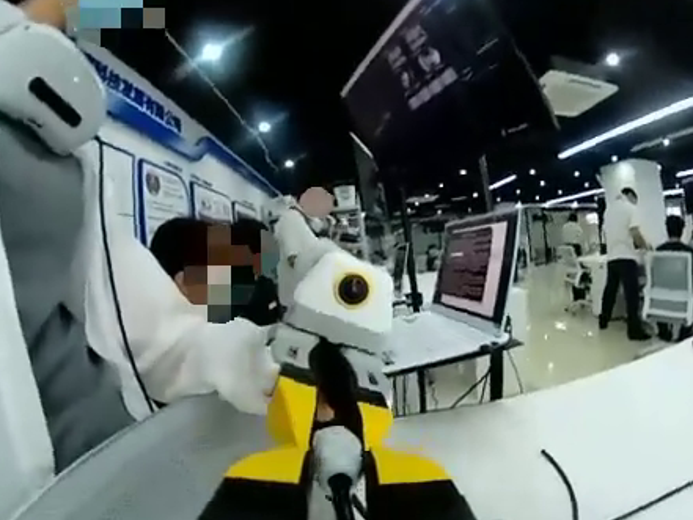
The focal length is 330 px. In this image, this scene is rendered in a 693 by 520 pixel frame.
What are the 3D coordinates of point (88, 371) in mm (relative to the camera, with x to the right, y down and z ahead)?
(-212, 83, 198)

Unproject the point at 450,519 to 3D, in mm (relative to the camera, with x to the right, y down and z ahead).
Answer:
(26, 62, 59)

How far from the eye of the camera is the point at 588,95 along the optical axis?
7.616 ft

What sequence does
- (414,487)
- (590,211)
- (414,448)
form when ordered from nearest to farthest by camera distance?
(414,487) → (414,448) → (590,211)

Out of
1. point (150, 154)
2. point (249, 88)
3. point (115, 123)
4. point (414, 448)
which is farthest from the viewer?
point (249, 88)

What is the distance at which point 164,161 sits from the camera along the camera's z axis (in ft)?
7.076

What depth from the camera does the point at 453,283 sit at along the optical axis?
797mm

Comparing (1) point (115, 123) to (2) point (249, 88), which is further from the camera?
(2) point (249, 88)

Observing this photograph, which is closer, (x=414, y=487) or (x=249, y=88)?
(x=414, y=487)

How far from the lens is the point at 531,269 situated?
16.117 ft

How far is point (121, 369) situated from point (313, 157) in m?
4.871

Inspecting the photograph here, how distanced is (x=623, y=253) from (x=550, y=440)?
335.0 cm

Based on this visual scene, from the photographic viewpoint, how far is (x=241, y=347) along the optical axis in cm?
29.0

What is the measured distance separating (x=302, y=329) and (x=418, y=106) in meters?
0.646

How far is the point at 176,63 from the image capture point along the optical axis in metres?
2.264

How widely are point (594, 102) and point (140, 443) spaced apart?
402.3cm

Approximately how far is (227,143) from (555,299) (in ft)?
16.233

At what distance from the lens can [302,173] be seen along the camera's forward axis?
4.910 m

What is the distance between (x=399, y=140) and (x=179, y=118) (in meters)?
2.558

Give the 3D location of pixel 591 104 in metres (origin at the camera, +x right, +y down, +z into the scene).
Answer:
(2.569, -1.764, 2.512)

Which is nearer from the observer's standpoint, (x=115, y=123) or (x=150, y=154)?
(x=115, y=123)

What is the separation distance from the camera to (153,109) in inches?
81.77

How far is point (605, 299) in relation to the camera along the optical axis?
287.1 centimetres
